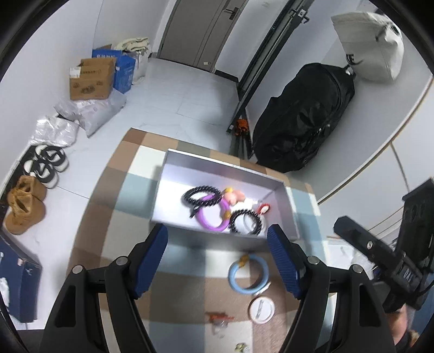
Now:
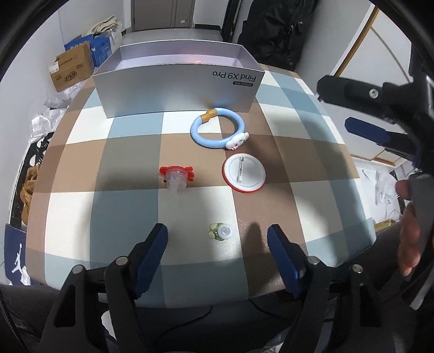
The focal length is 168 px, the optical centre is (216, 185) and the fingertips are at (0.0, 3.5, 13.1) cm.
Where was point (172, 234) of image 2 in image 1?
out of view
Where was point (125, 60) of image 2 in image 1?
[168, 164]
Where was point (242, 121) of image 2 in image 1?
[267, 271]
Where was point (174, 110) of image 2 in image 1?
[214, 248]
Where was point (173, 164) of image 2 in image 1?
[215, 309]
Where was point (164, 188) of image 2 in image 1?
[208, 324]
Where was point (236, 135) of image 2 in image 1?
[262, 284]
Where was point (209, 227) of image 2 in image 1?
[235, 346]
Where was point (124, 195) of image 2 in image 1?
[178, 329]
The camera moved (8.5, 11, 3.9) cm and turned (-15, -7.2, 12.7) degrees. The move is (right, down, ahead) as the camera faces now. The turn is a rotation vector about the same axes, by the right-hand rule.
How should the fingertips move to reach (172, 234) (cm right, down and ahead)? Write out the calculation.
In image 1: out of view, so can't triangulate
Estimated depth ≈ 12.1 cm
Right of the camera ≈ -3.4 cm
Down from the camera ≈ 3.7 cm
Offset = (right, down, depth) - fingertips = (-3.4, 3.7, 12.1) - (0.0, 3.5, 13.1) = (-3.4, 0.2, -1.0) cm
Would the fingertips close on that exact spot? maybe
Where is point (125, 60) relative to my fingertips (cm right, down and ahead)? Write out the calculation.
In image 1: (168, 164)
Lens distortion: too large to triangulate
Estimated depth ≈ 16.4 cm
Right of the camera ≈ -13.1 cm
Down from the camera ≈ -18.1 cm
Offset = (right, down, depth) - fingertips = (-13.1, -18.1, 16.4) - (0.0, 3.5, 13.1) = (-13.1, -21.6, 3.3) cm
Would the fingertips close on that exact spot? no
